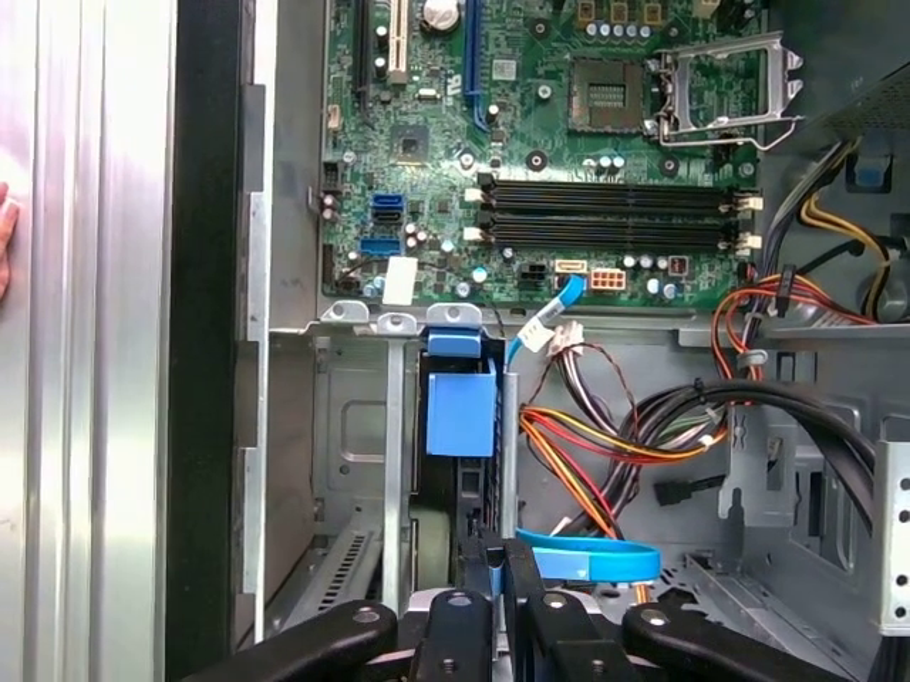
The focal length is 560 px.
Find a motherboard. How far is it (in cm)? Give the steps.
Position in the image: (498, 152)
Edges: (324, 146), (756, 155)
Size in the image = sqrt((756 - 324)**2 + (155 - 146)**2) = 432 px
Real size ~ 24.4 cm
Depth = focal length * real size / size in the image = 560 * 24.4 / 432 = 31.6 cm
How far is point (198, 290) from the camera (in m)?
0.161
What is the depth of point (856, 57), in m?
0.251
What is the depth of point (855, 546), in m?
0.230
